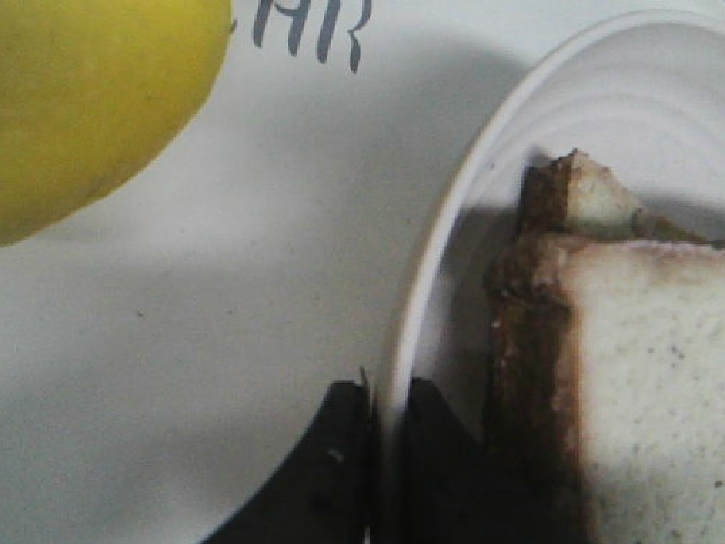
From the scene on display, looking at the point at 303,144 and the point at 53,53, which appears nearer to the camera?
the point at 53,53

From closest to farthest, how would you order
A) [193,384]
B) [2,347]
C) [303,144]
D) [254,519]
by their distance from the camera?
[254,519] < [2,347] < [193,384] < [303,144]

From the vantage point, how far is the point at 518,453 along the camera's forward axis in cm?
13.4

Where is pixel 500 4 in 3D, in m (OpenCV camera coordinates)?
(0.055, -0.106, 0.276)

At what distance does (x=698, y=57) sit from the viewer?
0.17 metres

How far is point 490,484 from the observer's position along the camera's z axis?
8.6cm

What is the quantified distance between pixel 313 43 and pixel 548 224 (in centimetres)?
10.3

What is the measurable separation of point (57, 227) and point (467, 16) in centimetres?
17.1

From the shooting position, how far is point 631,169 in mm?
192

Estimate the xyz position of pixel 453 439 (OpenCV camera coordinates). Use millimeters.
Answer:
(13, 24, 99)

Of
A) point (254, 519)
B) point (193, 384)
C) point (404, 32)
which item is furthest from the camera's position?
point (404, 32)

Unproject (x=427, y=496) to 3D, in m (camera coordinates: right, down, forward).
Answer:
(0.008, 0.028, 0.087)

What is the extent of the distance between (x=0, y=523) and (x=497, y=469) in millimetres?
115

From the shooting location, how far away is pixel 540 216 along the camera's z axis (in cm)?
16.3

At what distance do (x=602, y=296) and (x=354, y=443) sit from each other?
0.184 feet

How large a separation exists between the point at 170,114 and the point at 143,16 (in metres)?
0.02

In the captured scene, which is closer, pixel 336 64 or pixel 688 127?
pixel 688 127

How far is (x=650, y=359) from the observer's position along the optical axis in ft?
0.43

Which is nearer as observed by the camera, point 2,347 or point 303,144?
point 2,347

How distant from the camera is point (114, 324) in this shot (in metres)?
0.17

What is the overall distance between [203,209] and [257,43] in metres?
0.06

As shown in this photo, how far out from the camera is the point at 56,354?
0.16 meters

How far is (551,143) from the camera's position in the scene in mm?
174
